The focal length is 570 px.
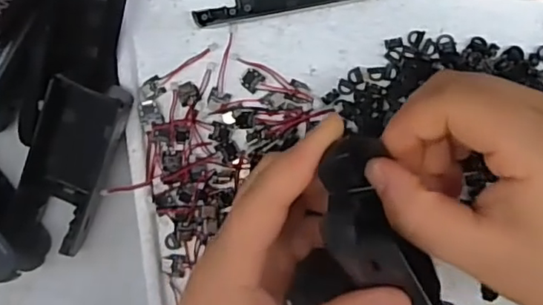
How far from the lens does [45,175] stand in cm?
35.1

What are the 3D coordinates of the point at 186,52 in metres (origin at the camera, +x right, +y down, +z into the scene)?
(-0.053, -0.063, 0.343)

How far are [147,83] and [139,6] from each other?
49 mm

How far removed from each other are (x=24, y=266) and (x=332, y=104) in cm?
21.1

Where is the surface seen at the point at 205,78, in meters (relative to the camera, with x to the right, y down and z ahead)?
(-0.041, -0.047, 0.343)

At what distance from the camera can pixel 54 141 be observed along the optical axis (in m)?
0.350

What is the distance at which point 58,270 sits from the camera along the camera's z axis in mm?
369

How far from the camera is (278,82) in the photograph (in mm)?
340

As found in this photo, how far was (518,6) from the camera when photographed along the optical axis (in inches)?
12.98

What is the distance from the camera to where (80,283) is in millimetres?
369

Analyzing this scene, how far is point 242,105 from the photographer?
0.341 m

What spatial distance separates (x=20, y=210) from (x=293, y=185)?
7.92 inches

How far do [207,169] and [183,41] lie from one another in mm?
80

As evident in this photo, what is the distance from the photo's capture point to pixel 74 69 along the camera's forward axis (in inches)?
13.08

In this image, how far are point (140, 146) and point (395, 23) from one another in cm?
16.9

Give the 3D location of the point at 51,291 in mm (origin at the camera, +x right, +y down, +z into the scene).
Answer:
(-141, 86, 373)

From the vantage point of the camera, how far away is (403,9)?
1.093 feet

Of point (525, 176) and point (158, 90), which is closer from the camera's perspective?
point (525, 176)

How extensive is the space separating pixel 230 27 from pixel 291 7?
0.039 meters
